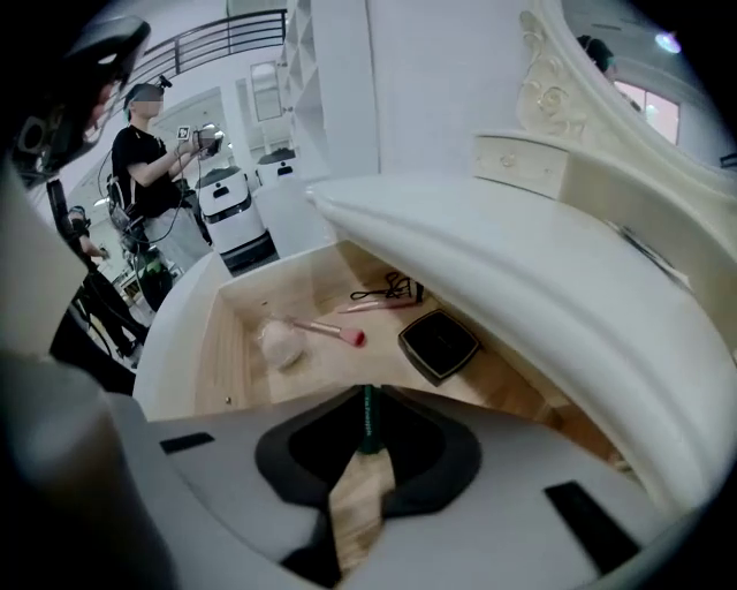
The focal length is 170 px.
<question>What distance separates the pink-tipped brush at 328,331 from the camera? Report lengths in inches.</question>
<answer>7.7 in</answer>
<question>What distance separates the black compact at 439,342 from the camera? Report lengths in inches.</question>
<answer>6.4 in</answer>
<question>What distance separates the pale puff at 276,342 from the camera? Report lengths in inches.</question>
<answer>6.2 in</answer>
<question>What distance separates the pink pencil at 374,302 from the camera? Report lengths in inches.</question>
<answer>8.6 in</answer>
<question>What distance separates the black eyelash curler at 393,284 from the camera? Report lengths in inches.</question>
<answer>9.4 in</answer>
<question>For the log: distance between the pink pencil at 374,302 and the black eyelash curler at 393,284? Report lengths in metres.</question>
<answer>0.041 m</answer>
